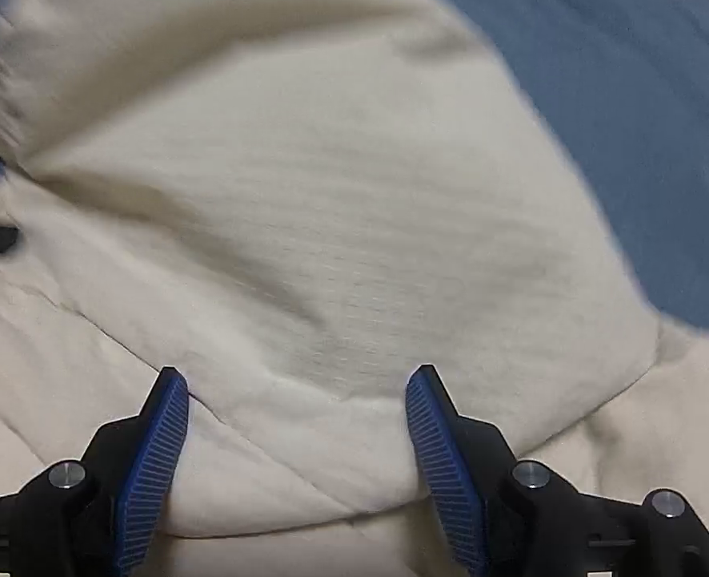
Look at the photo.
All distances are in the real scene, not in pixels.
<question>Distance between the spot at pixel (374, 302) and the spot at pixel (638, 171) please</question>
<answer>It comes to 0.176 metres.</answer>
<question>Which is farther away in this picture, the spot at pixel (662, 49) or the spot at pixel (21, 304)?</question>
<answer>The more distant is the spot at pixel (662, 49).</answer>
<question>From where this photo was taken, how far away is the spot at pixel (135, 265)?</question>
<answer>It's about 0.137 metres away.</answer>
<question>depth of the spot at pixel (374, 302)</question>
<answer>Around 0.123 metres.</answer>
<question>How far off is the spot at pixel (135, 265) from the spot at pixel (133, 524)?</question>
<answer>That's roughly 0.087 metres.</answer>
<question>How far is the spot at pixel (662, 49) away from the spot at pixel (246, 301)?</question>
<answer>Looks like 0.372 metres.</answer>
